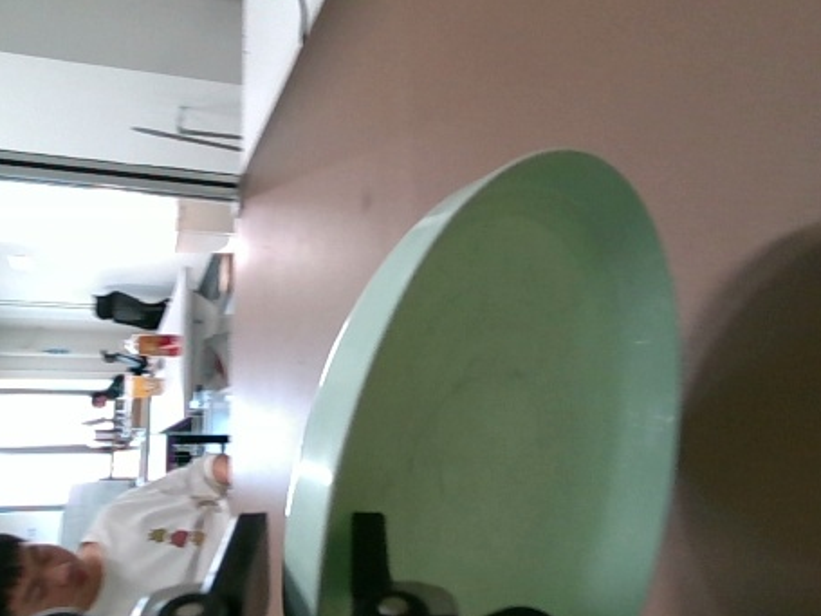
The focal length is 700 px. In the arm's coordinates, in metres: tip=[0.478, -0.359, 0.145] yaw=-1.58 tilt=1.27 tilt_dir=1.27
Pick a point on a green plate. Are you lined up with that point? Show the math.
Green plate: pixel (493, 409)
Spot straight below the gripper: (787, 516)
Offset right in the image ≈ -0.023 m
Offset up in the image ≈ 0.033 m
Image right, in the arm's axes = (cos(yaw), sin(yaw)) = (cos(-1.58), sin(-1.58)) = (-0.009, -1.000)
Image up, in the arm's axes = (-sin(yaw), cos(yaw)) = (1.000, -0.009)
Move = offset right × image right + offset up × image up = -0.023 × (-0.009, -1.000) + 0.033 × (1.000, -0.009) = (0.033, 0.023) m
New position = tip + move = (0.478, -0.359) + (0.033, 0.023) = (0.511, -0.336) m
Length of the move = √(0.033² + 0.023²) = 0.040 m
Lined up (within 0.02 m)? 0.040 ≥ 0.02, so no
